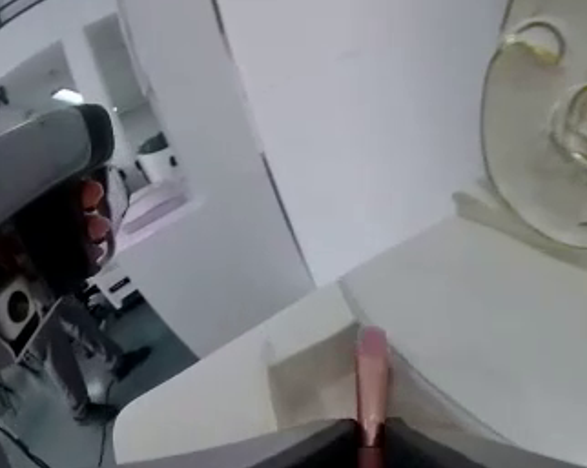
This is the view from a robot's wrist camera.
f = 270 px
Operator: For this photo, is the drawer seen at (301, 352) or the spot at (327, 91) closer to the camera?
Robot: The drawer seen at (301, 352).
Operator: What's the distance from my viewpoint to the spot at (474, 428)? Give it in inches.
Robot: Roughly 3.2 inches.
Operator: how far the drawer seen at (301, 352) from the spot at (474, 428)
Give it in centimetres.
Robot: Roughly 12.9 centimetres.
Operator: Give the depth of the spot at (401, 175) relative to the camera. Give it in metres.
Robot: Roughly 0.366 metres.
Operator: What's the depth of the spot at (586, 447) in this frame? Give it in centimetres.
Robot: Roughly 4.7 centimetres.
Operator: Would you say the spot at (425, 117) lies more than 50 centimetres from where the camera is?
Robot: No.
